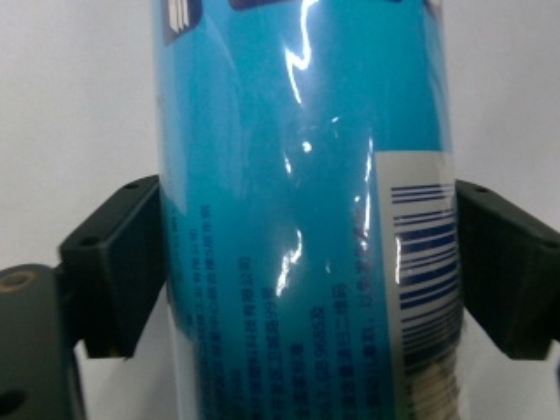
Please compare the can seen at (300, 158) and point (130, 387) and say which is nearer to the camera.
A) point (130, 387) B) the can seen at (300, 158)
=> B
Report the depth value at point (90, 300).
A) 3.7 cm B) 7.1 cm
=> B
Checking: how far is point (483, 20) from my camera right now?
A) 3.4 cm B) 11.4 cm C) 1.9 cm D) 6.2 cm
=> B
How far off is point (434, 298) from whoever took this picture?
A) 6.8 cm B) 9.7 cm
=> A
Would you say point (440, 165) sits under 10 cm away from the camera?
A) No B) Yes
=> B
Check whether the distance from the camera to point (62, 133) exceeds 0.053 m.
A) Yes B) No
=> A
